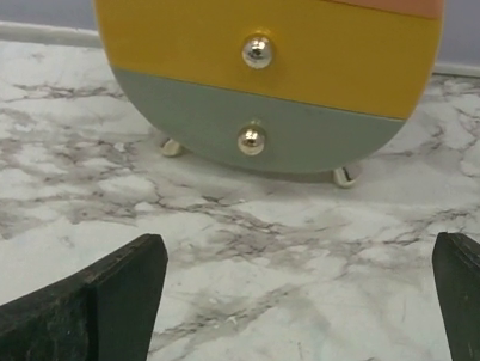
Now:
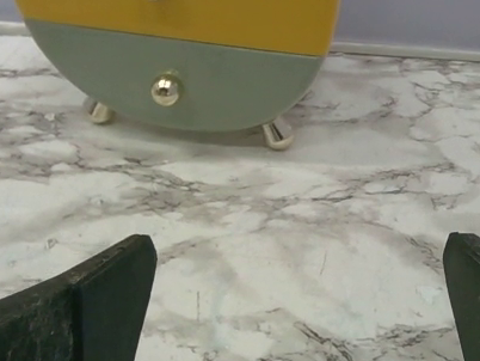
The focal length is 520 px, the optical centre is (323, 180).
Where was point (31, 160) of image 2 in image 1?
[113, 199]
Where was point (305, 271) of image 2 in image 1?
[389, 320]
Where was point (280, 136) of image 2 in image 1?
[348, 176]
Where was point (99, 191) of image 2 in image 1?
[187, 235]
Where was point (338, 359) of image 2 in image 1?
out of view
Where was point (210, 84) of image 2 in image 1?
[294, 135]
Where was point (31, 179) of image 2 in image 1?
[119, 221]
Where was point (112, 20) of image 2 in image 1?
[206, 77]
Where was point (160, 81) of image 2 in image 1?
[247, 133]
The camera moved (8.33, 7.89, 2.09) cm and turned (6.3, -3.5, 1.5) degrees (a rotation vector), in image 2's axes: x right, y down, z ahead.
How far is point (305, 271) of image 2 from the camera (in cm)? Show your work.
Same point in image 1: (389, 320)
Lens distortion: small
Corrected for the turn = (389, 320) rotated by (-6.3, 3.5, -1.5) degrees = (429, 383)
Disparity in x = 429 - 305 = 124 px
Pixels from centre = 429 - 323 = 106 px
Depth = (focal length * move right - pixels from centre * move ahead) / disparity = (520 * 8.33 - 106 * 2.09) / 124 = (4331.6 - 221.54) / 124 = 4110.06 / 124 = 33.1 cm
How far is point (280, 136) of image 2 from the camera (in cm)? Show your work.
Same point in image 1: (348, 176)
Lens distortion: small
Corrected for the turn = (348, 176) rotated by (-6.3, 3.5, -1.5) degrees = (381, 232)
Disparity in x = 381 - 280 = 101 px
Pixels from centre = 381 - 323 = 58 px
Depth = (focal length * move right - pixels from centre * move ahead) / disparity = (520 * 8.33 - 58 * 2.09) / 101 = (4331.6 - 121.22) / 101 = 4210.38 / 101 = 41.7 cm
